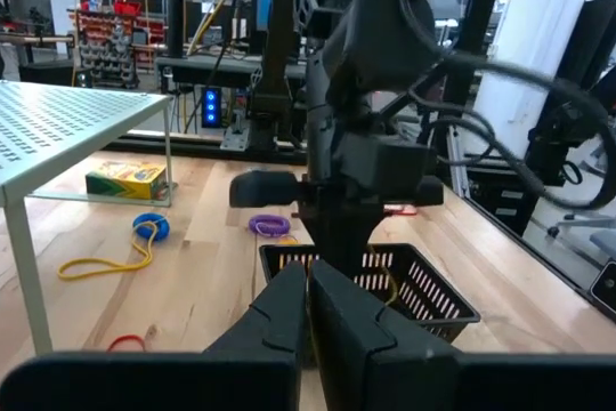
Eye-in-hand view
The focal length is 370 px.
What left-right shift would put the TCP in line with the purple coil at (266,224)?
Should be 2.1 cm left.
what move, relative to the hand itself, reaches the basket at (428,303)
12.7 cm right, 13.6 cm down and 18.4 cm forward.
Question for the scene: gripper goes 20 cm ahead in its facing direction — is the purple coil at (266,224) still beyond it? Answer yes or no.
Yes.
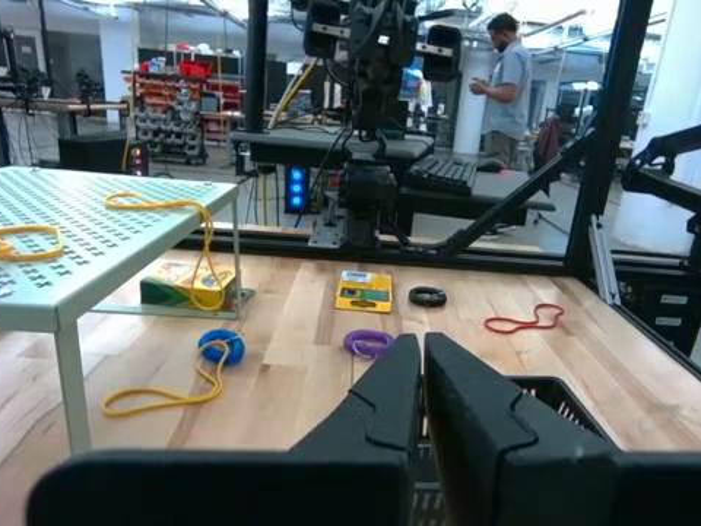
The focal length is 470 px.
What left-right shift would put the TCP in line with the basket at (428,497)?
Should be 1.7 cm right.
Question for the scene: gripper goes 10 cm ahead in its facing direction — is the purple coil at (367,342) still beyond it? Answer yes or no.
Yes.
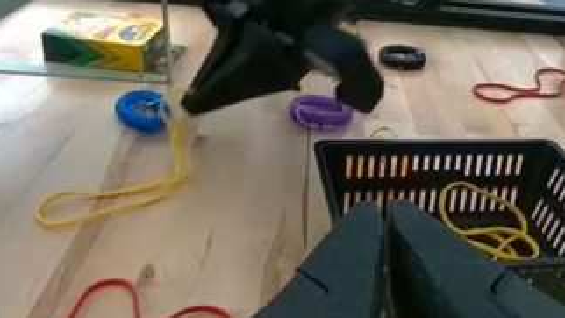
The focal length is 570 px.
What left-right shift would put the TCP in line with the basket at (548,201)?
Should be 12.3 cm right.
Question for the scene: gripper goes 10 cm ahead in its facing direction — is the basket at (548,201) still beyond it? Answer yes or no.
Yes.
